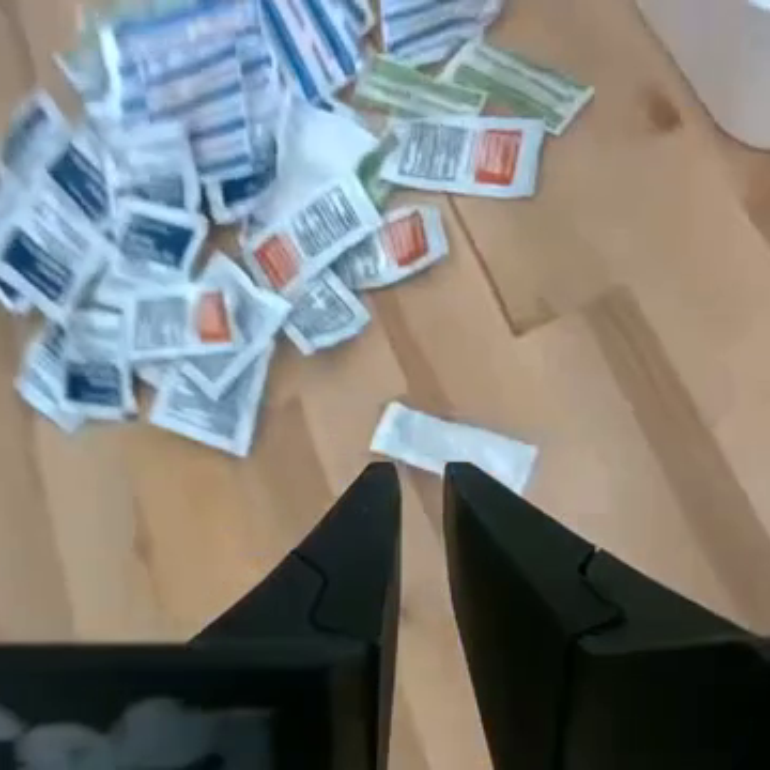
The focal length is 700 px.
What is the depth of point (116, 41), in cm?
33.6
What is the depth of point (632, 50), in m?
0.263
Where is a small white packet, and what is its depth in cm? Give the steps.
Location: (418, 439)
Opposite edges: (376, 425), (531, 474)
Size in pixels = √((531 - 376)² + (474 - 425)²) = 163 px
True size ≈ 6.1 cm
Distance = focal length × true size / size in pixels = 700 × 6.1 / 163 = 26.2 cm
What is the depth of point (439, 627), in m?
0.243
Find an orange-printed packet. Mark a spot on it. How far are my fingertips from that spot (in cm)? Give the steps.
Where the fingertips would meet: pixel (433, 501), depth ≈ 10.9 cm
Orange-printed packet: pixel (407, 247), depth ≈ 27.8 cm
Ahead = object depth - fingertip depth = 27.8 - 10.9 = 16.9 cm
Right of the fingertips ≈ 0.6 cm
Down from the fingertips ≈ -7.3 cm
Distance = √(ahead² + right² + down²) = √(16.9² + 0.6² + (-7.3)²) = 18.4 cm
